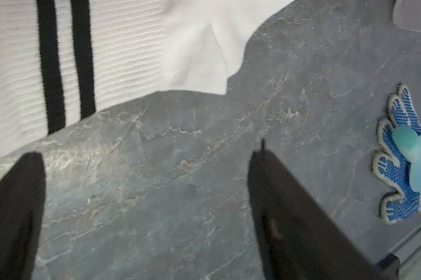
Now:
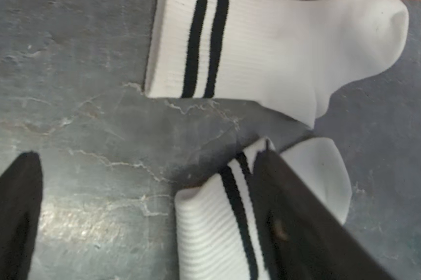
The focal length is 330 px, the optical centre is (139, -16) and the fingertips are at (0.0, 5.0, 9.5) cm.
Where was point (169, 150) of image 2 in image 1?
[54, 190]
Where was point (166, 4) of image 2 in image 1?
out of view
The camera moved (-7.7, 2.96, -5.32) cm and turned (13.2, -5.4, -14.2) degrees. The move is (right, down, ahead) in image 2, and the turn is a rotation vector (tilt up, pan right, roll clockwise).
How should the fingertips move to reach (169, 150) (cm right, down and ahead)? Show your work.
In image 1: (54, 190)
Lens distortion: small
Without the rotation = (54, 190) rotated by (-13.2, 5.4, 14.2) degrees = (8, 276)
Parallax in x = 8 - 169 = -161 px
Pixels from centre = 8 - 139 = -131 px
Depth = (focal length × move right - pixels from centre × move ahead) / parallax = (330 × (-7.7) - (-131) × (-5.32)) / (-161) = (-2541 - 696.92) / (-161) = -3237.92 / (-161) = 20.1 cm
Right of the camera ≈ 1.8 cm
Down from the camera ≈ 9.5 cm
Offset = (right, down, depth) - fingertips = (1.8, 9.5, 20.1) - (0.0, 5.0, 9.5) = (1.8, 4.5, 10.6) cm
Between the fingers? no
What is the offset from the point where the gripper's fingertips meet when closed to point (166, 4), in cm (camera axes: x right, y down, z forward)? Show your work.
In image 1: out of view, so can't triangulate
Depth by eye ≈ 19.8 cm
Right of the camera = (x - centre x) × depth / focal length = (166 - 139) × 19.8 / 330 = 1.6 cm
Down from the camera = (y - centre y) × depth / focal length = (4 - (-16)) × 19.8 / 330 = 1.2 cm
Offset = (right, down, depth) - fingertips = (1.6, 1.2, 19.8) - (0.0, 5.0, 9.5) = (1.6, -3.8, 10.3) cm
Between the fingers? no
